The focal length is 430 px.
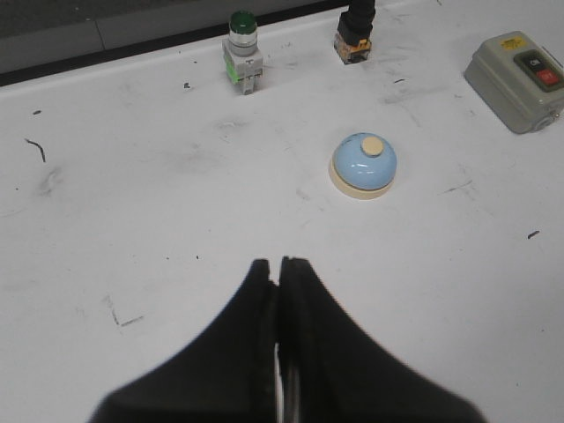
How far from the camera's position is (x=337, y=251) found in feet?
1.242

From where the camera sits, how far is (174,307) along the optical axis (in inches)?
13.45

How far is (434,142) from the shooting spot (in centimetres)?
45.0

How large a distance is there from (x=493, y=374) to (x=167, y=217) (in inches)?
11.53

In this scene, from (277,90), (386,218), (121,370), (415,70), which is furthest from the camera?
(415,70)

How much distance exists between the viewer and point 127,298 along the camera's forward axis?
34.3 cm

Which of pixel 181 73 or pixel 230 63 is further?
pixel 181 73

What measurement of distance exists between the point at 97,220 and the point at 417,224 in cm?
28.4

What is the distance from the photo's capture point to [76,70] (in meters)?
0.456

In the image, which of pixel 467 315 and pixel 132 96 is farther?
pixel 132 96

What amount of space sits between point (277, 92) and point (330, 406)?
428mm

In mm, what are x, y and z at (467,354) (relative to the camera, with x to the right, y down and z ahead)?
(145, 128, 343)

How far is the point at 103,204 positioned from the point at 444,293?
0.304 metres

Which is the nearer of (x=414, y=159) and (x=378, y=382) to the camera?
(x=378, y=382)

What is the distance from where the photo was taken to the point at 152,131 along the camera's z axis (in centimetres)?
42.6

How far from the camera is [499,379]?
13.18 inches

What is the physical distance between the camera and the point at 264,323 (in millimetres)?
88

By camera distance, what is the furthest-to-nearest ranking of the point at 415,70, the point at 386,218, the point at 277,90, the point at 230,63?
1. the point at 415,70
2. the point at 277,90
3. the point at 230,63
4. the point at 386,218

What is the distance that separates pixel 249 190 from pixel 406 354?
0.627ft

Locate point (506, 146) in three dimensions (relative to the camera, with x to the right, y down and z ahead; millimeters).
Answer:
(233, -47, 454)

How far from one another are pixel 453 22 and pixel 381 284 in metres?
0.371

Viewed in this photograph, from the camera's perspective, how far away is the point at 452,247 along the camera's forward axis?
1.282ft

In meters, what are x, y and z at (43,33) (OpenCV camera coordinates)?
(-0.230, -0.152, 0.420)
